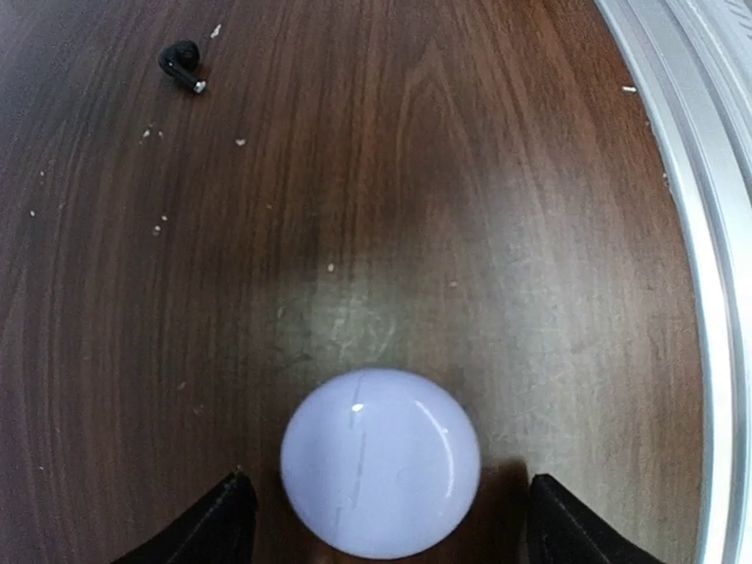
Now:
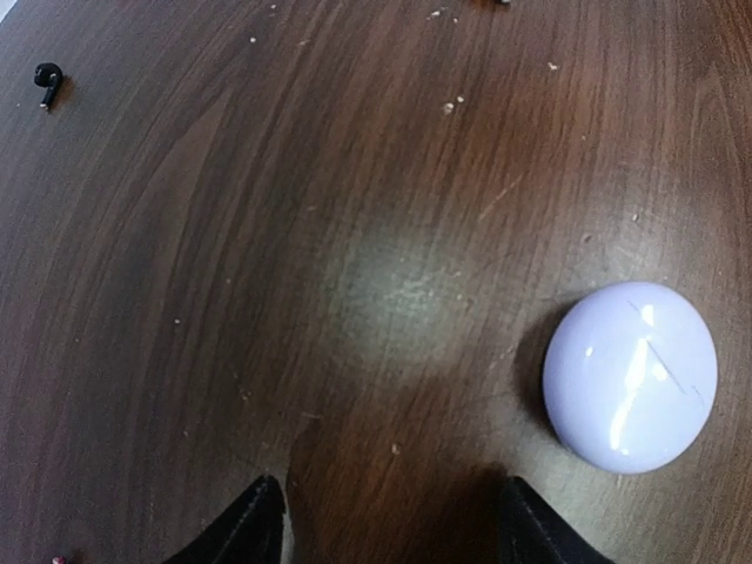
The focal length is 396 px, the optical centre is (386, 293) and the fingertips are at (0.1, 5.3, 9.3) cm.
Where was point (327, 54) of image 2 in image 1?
[76, 212]
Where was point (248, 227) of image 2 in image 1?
[57, 384]
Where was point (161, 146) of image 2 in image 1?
out of view
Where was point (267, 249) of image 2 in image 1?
[70, 398]
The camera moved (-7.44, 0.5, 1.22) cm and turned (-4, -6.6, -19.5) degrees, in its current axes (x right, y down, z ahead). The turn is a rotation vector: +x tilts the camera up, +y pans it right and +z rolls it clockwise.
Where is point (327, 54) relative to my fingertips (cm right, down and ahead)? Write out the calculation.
Match in image 1: (76, 212)
Lens distortion: too large to triangulate
Depth ≈ 12.8 cm
Right of the camera ≈ -2.2 cm
Down from the camera ≈ -8.9 cm
Offset = (right, down, depth) − fingertips = (-2.2, -8.9, 12.8) − (0.1, 5.3, 9.3) = (-2.3, -14.2, 3.5) cm
Between the fingers? no
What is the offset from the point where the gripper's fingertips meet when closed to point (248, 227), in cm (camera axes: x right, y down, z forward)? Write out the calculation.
Match in image 1: (57, 384)
Lens distortion: too large to triangulate
Depth ≈ 11.8 cm
Right of the camera ≈ -4.3 cm
Down from the camera ≈ -2.1 cm
Offset = (right, down, depth) − fingertips = (-4.3, -2.1, 11.8) − (0.1, 5.3, 9.3) = (-4.4, -7.4, 2.5) cm
Between the fingers? no
